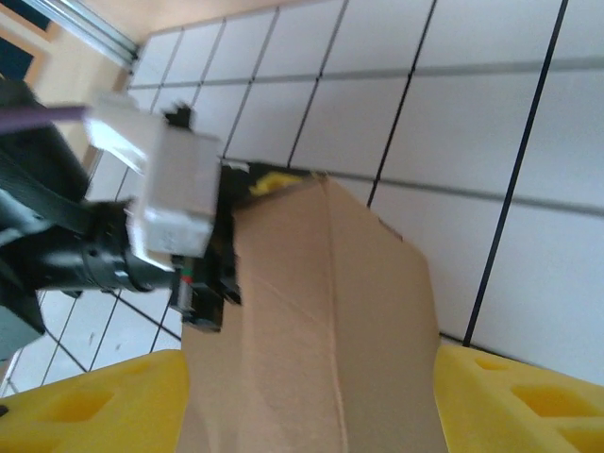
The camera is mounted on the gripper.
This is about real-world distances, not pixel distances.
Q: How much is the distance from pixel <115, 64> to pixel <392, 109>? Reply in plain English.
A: My estimate is 60.4 centimeters.
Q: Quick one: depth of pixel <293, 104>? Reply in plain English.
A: About 38.9 centimeters from the camera.
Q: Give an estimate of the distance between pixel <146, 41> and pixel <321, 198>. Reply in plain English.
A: Just about 64.6 centimeters.
